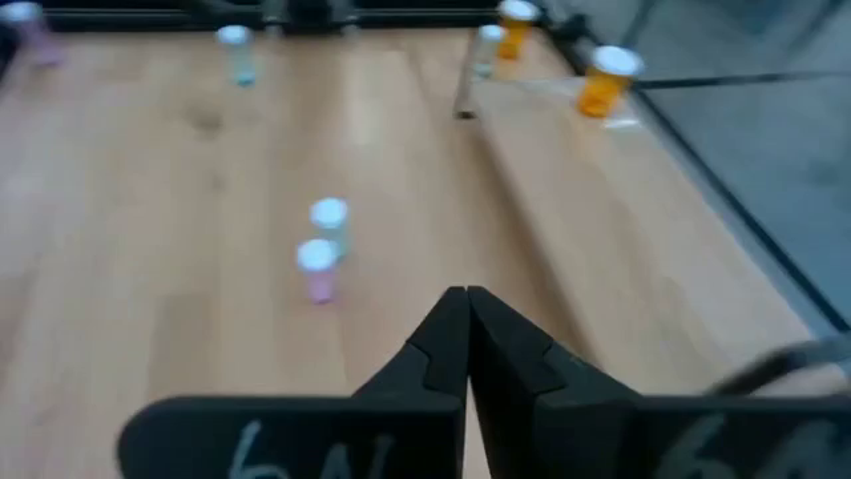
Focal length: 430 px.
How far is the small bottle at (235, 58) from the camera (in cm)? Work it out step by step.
True size ≈ 7.0 cm
Edges: (232, 25), (239, 86)
Size in pixels = √((239 − 232)² + (86 − 25)²) = 61 px
Distance = focal length × true size ÷ size in pixels = 430 × 7.0 ÷ 61 = 49.3 cm
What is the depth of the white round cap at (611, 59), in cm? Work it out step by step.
True size ≈ 5.3 cm
Edges: (594, 57), (642, 65)
Size in pixels = √((642 − 594)² + (65 − 57)²) = 49 px
Distance = focal length × true size ÷ size in pixels = 430 × 5.3 ÷ 49 = 46.5 cm
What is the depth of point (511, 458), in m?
0.072
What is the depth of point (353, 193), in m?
0.446
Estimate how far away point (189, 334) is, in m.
0.338
